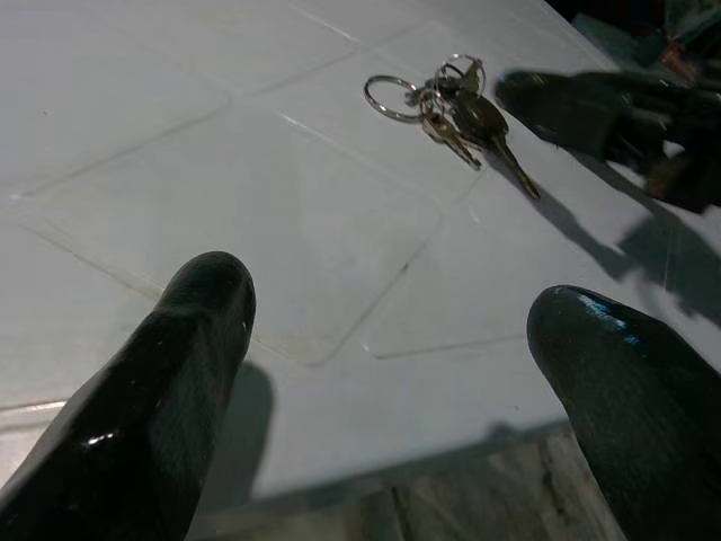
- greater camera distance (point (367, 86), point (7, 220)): point (367, 86)
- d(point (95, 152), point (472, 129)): 7 inches
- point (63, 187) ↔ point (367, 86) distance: 6 inches
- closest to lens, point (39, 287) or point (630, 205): point (39, 287)
